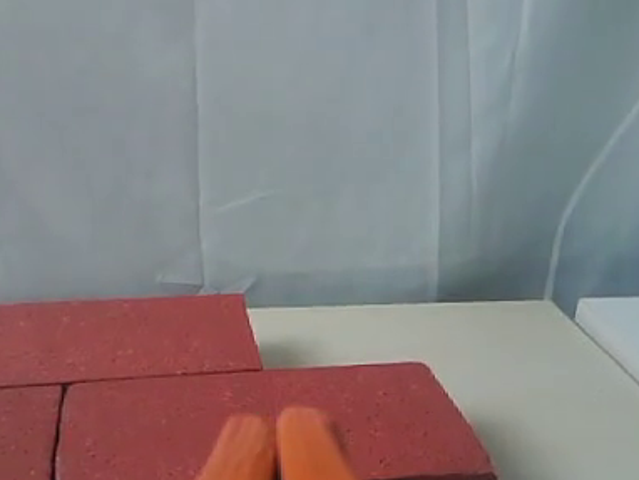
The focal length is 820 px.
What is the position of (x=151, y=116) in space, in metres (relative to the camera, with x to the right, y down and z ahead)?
(-0.138, -0.101, 0.672)

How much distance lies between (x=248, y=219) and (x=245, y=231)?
0.011 metres

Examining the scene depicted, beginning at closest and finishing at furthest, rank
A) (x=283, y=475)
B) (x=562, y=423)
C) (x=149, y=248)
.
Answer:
(x=283, y=475) → (x=562, y=423) → (x=149, y=248)

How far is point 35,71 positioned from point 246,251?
0.229 m

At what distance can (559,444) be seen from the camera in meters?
0.567

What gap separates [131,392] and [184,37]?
29.7cm

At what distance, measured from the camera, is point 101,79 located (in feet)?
2.150

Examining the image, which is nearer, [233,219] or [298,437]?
[298,437]

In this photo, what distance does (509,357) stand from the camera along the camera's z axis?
0.673 metres

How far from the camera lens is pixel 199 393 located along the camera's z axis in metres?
0.502

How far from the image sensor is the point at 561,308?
0.800 m

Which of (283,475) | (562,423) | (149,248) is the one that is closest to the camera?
(283,475)

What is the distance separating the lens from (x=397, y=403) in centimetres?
50.6

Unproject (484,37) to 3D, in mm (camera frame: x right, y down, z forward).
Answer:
(135, -166, 690)

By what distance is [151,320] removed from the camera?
1.925ft

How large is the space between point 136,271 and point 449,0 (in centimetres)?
34.8

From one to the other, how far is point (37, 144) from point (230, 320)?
22.6cm

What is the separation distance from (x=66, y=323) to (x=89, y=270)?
0.144m

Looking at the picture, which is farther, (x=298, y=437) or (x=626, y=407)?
(x=626, y=407)

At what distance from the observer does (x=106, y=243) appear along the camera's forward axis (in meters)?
0.706

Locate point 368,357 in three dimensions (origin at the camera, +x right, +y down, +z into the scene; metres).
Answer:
(0.039, 0.094, 0.662)

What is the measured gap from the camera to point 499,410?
0.600 meters

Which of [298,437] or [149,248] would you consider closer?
[298,437]
